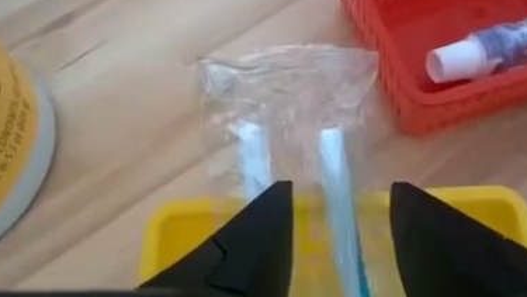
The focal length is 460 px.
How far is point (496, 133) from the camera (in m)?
0.201
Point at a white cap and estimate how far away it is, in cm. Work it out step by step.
Position in the image: (457, 61)
Opposite edges: (427, 73), (485, 54)
Size in the image = √((485 − 427)² + (73 − 54)²) = 61 px
True size ≈ 2.5 cm
Distance = focal length × true size / size in the image = 460 × 2.5 / 61 = 18.9 cm
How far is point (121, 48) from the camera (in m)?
0.223
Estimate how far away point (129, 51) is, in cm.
22.2
